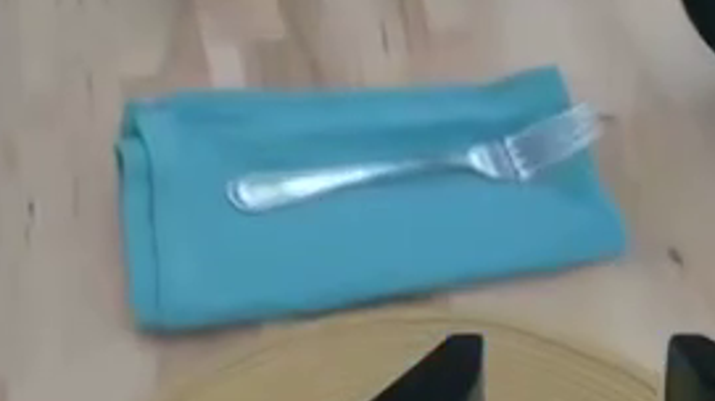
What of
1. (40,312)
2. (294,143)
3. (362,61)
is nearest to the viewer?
(40,312)

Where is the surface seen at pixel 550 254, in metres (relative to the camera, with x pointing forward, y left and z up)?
(0.418, -0.097, -0.027)

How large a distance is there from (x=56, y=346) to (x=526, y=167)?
0.779 feet

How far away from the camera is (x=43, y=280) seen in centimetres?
39.3

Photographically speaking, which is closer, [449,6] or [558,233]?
[558,233]

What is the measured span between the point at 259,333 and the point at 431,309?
0.08 metres

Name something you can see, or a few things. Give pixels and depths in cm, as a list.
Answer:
- fork (412, 164): 43.9 cm

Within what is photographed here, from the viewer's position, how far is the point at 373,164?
0.44 metres

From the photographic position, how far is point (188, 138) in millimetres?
418

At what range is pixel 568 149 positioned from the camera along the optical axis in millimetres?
445

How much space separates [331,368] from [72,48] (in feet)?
0.72

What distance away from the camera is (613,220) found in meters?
0.43

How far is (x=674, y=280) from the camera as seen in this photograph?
1.399ft

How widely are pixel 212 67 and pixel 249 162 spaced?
0.08 meters

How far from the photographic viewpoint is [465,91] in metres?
0.47

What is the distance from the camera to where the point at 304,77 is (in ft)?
1.57

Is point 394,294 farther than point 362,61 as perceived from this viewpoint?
No

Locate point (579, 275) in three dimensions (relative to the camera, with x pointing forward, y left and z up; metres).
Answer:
(0.422, -0.113, -0.038)
